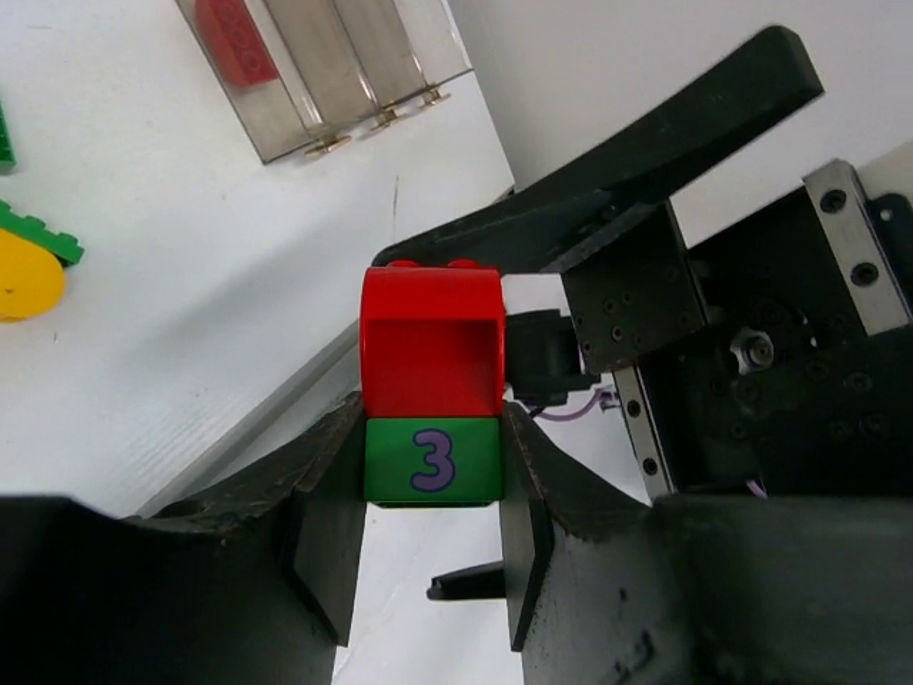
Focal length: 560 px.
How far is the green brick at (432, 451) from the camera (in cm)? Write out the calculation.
True size ≈ 2.0 cm
Edges: (432, 418), (432, 505)
Apparent size = 505 - 418 = 87 px
Distance from the camera = focal length * true size / apparent size = 560 * 2.0 / 87 = 12.9 cm
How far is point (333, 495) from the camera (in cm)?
10.1
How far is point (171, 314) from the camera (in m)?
0.36
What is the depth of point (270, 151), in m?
0.42
